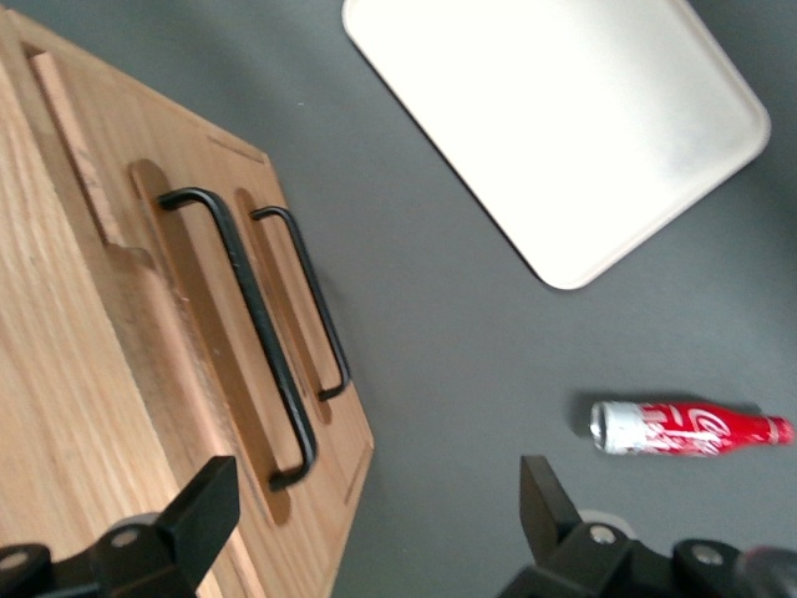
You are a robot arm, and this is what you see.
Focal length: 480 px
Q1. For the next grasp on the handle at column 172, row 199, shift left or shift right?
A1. Left

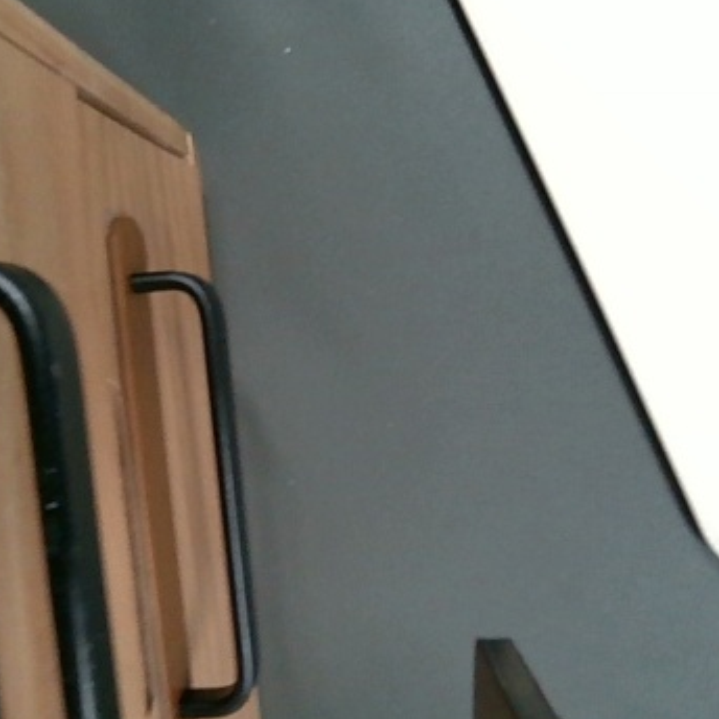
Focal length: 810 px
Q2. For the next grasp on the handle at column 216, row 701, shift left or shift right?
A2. Left

